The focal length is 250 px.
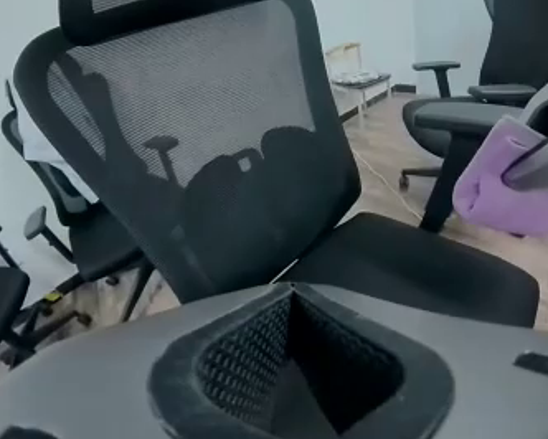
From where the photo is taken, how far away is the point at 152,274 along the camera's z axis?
4.140 feet

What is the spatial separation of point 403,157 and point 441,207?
1.16m

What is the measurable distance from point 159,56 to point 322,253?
1.642ft

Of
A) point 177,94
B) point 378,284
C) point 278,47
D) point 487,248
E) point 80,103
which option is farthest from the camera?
point 487,248

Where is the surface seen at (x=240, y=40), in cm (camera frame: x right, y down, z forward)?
(-6.1, -29.5, 34.5)

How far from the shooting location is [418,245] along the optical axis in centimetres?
48.6

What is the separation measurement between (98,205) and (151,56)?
1.01 metres

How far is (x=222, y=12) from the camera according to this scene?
12.51 inches

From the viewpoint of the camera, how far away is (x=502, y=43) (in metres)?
0.67

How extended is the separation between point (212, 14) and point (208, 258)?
39.9 centimetres

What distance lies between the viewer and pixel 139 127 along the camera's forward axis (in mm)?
308

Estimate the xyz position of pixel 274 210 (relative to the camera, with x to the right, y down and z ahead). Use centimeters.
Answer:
(0.1, -1.6, 45.1)

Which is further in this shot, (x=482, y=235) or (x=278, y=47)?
(x=482, y=235)

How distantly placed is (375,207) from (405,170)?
26.2 cm

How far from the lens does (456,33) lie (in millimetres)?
1477

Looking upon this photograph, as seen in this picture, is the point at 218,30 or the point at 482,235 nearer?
the point at 218,30

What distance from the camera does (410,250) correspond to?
1.593 feet

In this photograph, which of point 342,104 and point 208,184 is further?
point 342,104

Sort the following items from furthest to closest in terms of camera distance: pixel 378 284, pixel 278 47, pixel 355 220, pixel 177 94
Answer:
1. pixel 355 220
2. pixel 378 284
3. pixel 278 47
4. pixel 177 94

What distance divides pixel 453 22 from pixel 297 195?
2.44m

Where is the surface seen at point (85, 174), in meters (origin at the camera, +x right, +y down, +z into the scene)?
(-0.248, -0.048, 0.282)

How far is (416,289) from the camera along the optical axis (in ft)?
1.40

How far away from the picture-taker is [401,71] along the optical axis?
6.856 ft
